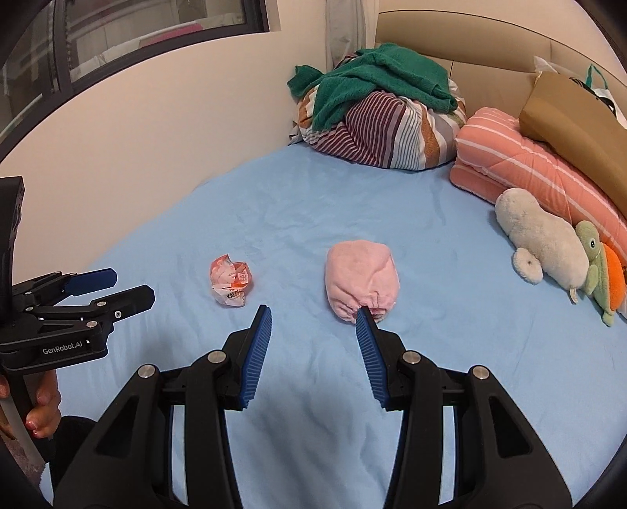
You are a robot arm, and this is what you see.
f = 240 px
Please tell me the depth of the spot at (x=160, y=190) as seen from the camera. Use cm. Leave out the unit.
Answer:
65.0
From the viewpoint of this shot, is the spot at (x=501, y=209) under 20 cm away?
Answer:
no
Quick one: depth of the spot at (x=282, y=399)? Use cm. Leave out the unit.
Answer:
26.4
